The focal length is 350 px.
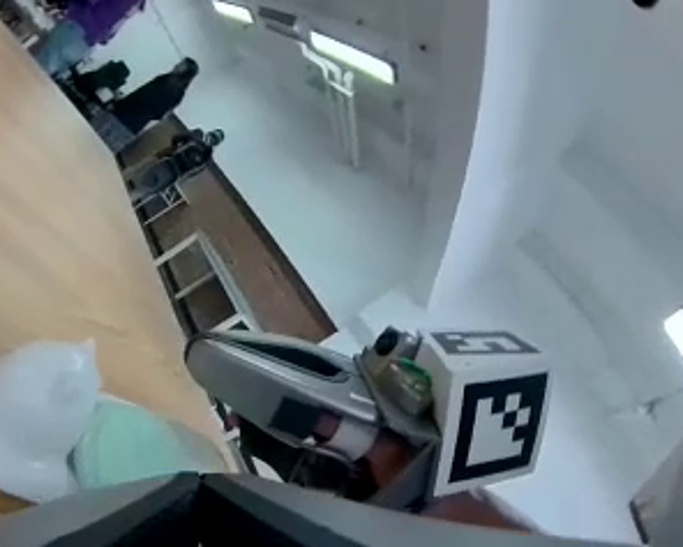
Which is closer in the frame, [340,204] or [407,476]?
[407,476]

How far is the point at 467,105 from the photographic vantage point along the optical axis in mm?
1553

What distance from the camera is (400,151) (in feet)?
13.27

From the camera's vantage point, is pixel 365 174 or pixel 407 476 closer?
pixel 407 476

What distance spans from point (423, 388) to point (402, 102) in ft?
12.65

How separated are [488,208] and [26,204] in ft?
8.11

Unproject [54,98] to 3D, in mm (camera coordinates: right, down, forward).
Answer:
(-604, -436, 569)

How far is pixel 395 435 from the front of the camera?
0.533 feet

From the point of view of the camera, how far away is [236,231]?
4104 millimetres

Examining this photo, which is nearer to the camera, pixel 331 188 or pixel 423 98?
pixel 423 98

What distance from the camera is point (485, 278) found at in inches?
137.74

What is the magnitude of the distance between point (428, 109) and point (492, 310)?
191.1cm

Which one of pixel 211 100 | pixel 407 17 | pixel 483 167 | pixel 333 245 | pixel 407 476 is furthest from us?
pixel 211 100

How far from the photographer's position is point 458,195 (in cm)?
199.8

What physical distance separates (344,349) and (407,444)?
3.09m

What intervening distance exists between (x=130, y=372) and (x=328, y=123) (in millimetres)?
4867

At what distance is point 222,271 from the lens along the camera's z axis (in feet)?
10.31

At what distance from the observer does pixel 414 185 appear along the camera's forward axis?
4126 millimetres

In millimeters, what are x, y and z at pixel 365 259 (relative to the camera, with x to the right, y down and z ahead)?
(253, -144, 3818)

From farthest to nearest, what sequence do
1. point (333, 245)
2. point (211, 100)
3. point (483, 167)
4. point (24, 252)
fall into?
point (211, 100) > point (333, 245) > point (483, 167) > point (24, 252)

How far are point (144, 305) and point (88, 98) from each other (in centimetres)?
564.0

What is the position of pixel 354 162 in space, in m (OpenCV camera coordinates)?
(0.191, -1.314, 4.301)

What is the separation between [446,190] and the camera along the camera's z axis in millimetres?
2053
